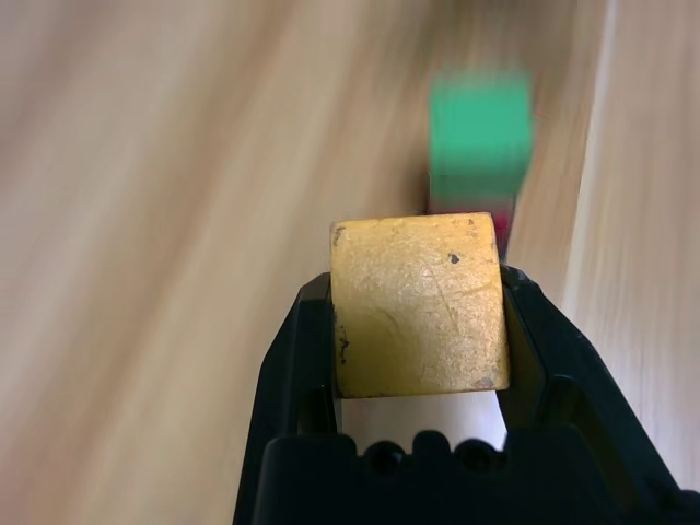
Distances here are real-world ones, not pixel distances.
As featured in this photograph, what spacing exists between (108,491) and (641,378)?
0.265 meters

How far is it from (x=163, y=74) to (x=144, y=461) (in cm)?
26.0

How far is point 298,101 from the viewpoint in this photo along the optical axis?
29.3 cm

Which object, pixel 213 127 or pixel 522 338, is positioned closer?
pixel 522 338

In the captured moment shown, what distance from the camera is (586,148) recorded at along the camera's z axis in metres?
0.245

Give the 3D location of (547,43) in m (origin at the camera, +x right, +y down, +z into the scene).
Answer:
(0.126, -0.142, 0.273)

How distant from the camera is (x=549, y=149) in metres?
0.249

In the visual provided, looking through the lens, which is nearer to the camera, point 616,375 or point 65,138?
point 616,375

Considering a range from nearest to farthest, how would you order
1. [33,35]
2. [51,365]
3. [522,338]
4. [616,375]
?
[522,338] < [616,375] < [51,365] < [33,35]

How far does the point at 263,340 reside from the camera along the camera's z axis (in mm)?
237

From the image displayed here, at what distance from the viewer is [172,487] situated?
0.214 m

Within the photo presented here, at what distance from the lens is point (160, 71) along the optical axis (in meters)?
0.317

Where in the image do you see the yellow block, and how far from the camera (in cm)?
(421,307), 10.1 cm

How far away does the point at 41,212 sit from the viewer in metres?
0.286

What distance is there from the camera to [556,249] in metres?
0.228

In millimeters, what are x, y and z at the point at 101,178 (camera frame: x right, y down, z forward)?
(-168, -59, 291)

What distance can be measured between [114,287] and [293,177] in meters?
0.128

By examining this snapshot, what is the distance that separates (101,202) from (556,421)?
0.970 ft
